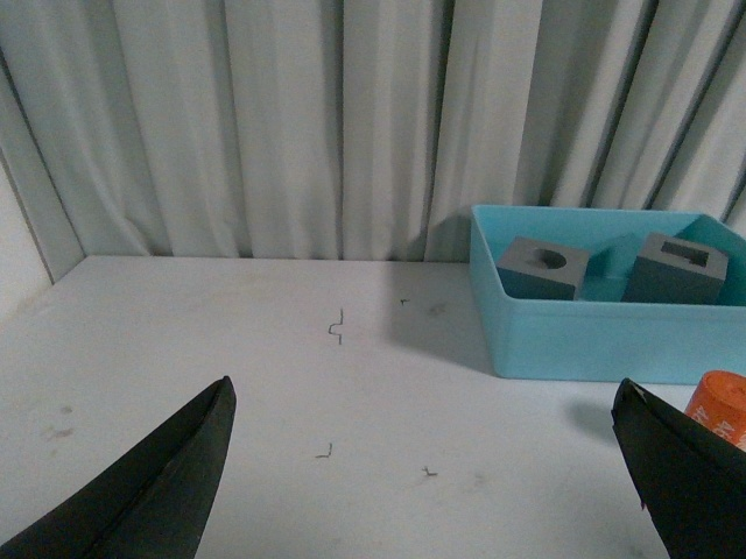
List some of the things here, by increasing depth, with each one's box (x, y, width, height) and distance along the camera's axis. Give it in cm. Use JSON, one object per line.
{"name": "orange cylindrical object", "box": [685, 370, 61, 81], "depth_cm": 34.9}
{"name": "dark gray block", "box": [497, 236, 93, 64], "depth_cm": 50.6}
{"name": "dark gray block", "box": [622, 233, 107, 71], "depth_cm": 52.3}

